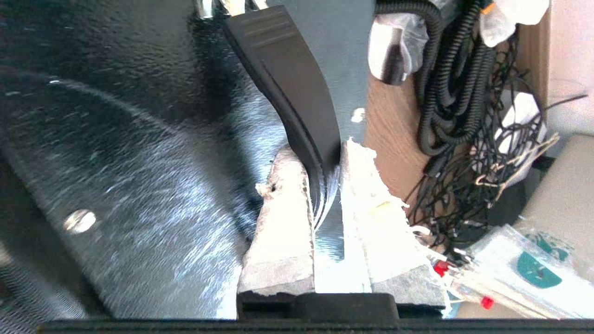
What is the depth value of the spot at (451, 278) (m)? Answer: 0.736
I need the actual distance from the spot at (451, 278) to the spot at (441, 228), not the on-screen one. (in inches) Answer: 5.9
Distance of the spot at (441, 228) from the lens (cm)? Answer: 84.3
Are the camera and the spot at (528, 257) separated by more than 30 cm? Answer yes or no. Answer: yes
